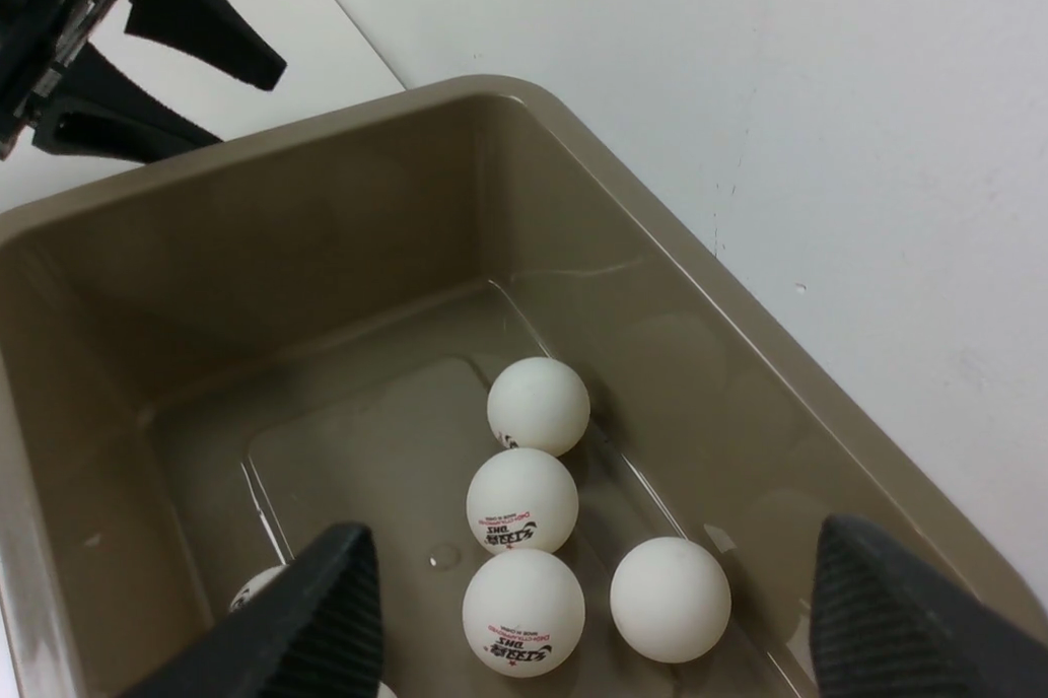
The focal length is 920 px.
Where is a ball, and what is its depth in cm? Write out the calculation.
Location: (522, 612)
Edges: (463, 613), (585, 613)
Apparent span = 585 - 463 = 122 px
Physical span: about 3.9 cm
Distance = focal length * physical span / apparent span = 920 * 3.9 / 122 = 29.4 cm
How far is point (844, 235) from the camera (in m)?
0.258
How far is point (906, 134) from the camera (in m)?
0.225
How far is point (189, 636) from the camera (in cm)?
30.8
